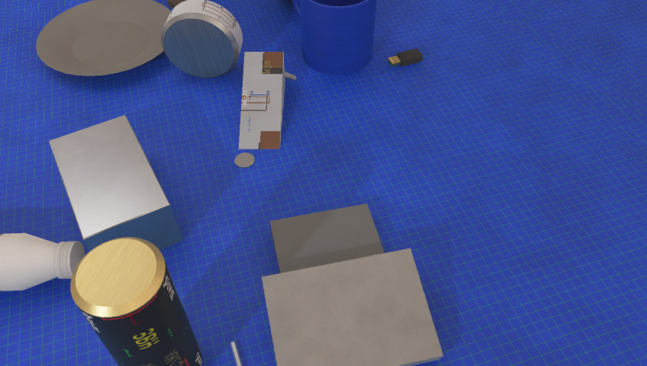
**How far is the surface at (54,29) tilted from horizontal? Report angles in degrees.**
Around 21 deg

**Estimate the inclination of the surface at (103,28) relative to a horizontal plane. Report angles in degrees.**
Around 0 deg

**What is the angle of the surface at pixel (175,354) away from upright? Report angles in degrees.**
Around 0 deg

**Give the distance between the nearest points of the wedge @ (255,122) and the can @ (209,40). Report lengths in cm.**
Around 0.7 cm

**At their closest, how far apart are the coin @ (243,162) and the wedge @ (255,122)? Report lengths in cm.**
Around 0.7 cm

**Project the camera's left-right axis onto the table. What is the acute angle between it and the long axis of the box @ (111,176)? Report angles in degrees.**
Around 60 deg

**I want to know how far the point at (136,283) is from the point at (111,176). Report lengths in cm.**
Around 18.8 cm

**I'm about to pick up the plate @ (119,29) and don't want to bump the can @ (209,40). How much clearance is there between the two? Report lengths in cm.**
Around 1.4 cm

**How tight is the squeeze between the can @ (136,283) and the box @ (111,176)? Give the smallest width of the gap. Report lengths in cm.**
Around 7.6 cm

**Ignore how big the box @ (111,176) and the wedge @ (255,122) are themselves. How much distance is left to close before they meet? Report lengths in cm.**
Around 8.9 cm

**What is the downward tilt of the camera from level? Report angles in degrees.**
Around 49 deg

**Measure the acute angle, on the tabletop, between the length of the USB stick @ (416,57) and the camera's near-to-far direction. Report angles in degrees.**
Around 69 deg

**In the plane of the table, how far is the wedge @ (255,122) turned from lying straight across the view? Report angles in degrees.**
Around 90 deg

